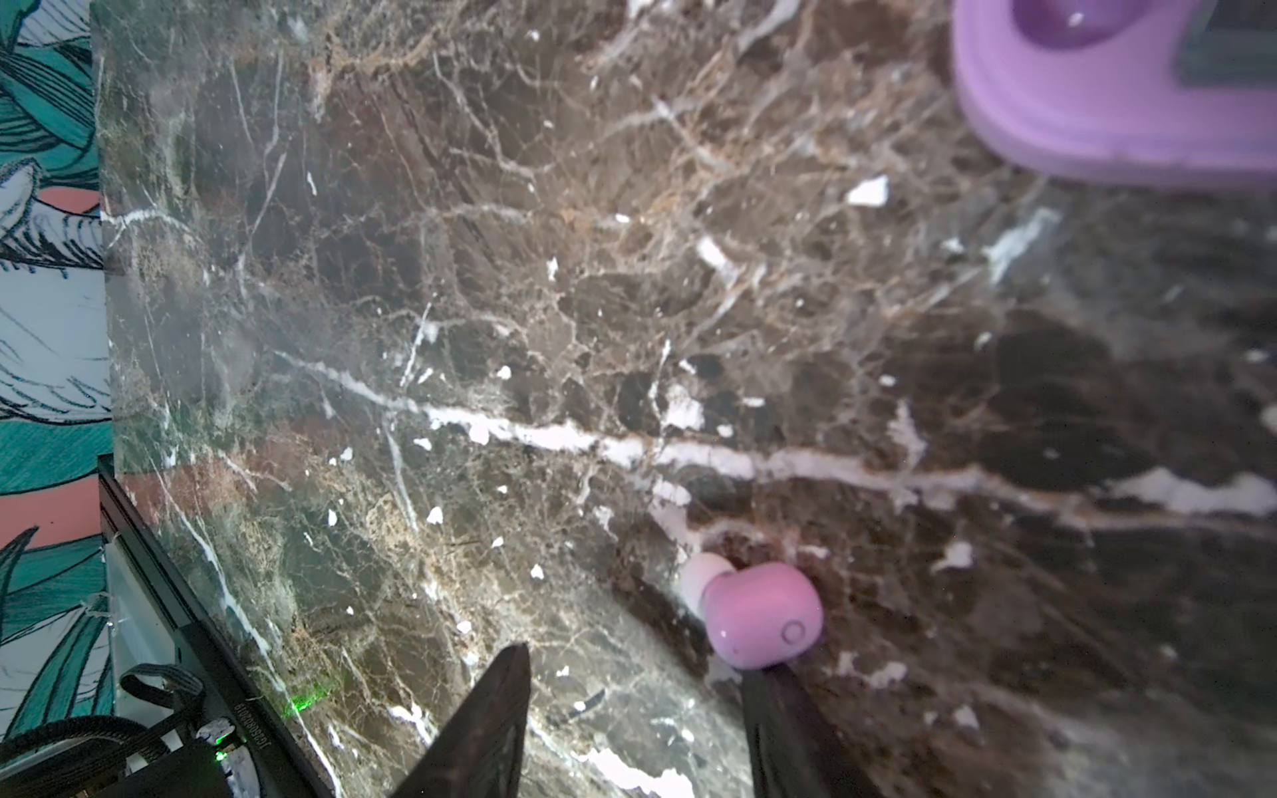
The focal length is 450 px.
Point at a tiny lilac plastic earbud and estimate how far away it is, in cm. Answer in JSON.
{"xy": [757, 614], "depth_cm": 8.1}
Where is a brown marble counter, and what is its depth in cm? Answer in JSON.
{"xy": [483, 311], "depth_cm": 12.9}
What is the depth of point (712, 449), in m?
0.10
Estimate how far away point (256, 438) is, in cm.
21.7
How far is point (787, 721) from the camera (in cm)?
6.9
